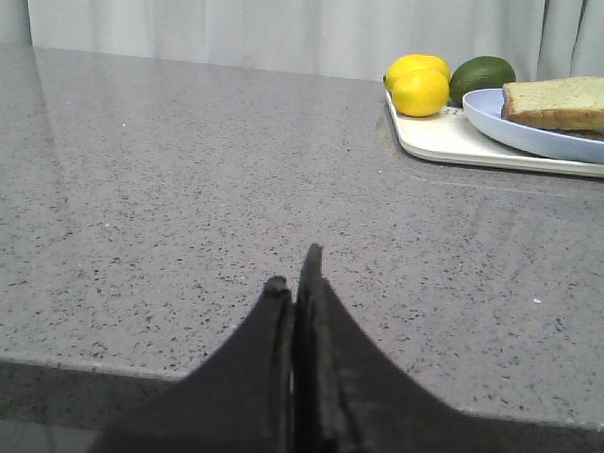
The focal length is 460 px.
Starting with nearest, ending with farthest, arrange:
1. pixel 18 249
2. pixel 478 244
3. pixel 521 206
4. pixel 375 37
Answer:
pixel 18 249 < pixel 478 244 < pixel 521 206 < pixel 375 37

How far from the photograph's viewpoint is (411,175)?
39.7 cm

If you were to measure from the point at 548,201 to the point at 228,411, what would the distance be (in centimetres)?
37.1

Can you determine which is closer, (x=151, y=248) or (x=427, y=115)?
(x=151, y=248)

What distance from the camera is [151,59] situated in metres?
0.76

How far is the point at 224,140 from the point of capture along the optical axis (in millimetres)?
444

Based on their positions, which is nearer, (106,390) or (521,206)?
(106,390)

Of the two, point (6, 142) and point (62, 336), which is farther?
point (6, 142)

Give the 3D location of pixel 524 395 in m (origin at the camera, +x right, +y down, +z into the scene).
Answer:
(0.091, 0.078, 0.192)

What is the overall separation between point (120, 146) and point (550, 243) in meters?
0.35

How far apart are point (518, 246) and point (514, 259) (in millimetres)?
17

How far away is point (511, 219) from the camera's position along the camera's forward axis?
0.34m

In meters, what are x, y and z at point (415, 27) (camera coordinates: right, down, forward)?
(0.174, -0.274, 0.718)

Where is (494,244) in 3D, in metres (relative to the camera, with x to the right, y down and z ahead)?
(0.124, 0.025, 0.301)

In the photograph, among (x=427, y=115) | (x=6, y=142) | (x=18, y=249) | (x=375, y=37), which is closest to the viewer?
(x=18, y=249)

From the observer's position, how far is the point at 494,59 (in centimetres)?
59.7

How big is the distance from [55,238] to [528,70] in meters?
0.71

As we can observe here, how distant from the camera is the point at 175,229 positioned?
28.9 centimetres

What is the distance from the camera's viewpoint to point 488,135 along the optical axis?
1.546 feet

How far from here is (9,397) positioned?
193 mm

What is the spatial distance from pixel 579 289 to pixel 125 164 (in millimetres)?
327

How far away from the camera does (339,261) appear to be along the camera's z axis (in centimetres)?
27.0

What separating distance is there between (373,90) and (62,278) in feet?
1.78
